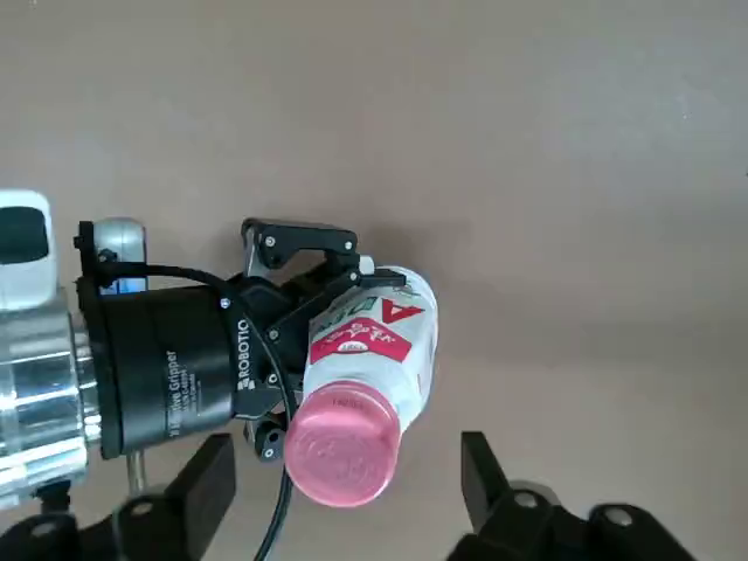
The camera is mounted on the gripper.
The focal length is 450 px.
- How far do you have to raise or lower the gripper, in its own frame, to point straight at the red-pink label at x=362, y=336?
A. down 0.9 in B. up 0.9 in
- B. up 0.9 in
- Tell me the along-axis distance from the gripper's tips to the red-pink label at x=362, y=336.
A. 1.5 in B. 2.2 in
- B. 2.2 in
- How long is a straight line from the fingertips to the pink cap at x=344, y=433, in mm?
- 6 mm
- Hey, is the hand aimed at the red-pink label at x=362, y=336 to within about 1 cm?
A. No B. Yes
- A. No
